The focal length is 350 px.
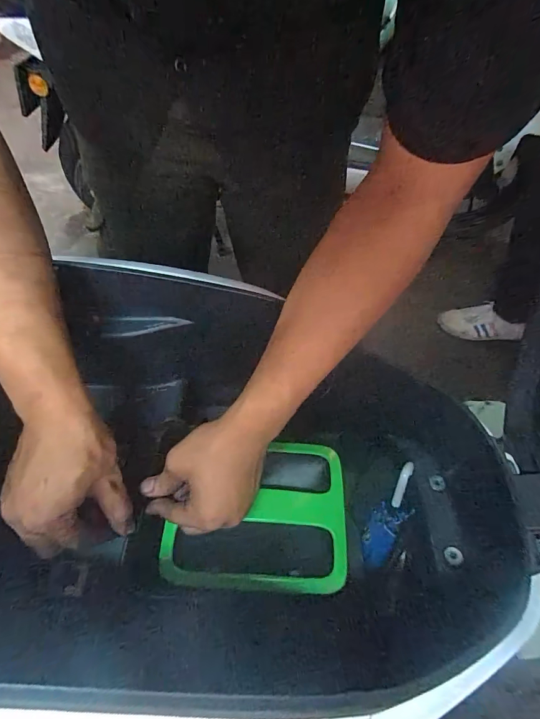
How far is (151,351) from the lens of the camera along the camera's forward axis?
1.334 ft

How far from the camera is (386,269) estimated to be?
265 millimetres

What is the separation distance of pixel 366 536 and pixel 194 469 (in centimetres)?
25.9

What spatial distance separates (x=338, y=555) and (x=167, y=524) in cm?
16.7

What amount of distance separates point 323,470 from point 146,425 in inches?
7.84

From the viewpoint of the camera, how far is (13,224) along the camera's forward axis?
242mm

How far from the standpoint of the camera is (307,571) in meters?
0.33

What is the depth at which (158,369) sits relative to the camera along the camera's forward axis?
1.336ft

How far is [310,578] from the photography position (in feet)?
1.06

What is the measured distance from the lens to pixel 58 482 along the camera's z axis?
9.77 inches

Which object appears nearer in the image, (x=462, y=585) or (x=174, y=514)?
(x=174, y=514)

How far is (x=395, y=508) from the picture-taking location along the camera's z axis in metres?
0.44

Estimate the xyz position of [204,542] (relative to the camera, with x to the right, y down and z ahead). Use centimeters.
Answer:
(-6.4, 17.8, 34.3)

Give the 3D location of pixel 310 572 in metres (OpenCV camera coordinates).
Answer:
(0.038, 0.197, 0.325)

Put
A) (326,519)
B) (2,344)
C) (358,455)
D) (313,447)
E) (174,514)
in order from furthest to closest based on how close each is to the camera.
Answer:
(358,455) → (313,447) → (326,519) → (174,514) → (2,344)

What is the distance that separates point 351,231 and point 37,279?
0.24 meters

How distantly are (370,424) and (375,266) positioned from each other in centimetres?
28.7

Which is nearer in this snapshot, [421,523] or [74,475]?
[74,475]

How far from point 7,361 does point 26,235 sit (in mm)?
89

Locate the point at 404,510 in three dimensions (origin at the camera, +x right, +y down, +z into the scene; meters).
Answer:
(0.165, 0.185, 0.433)

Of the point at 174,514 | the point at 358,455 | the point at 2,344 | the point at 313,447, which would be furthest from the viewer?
the point at 358,455

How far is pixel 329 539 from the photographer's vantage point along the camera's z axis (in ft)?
1.11

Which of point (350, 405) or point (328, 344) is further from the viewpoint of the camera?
point (350, 405)
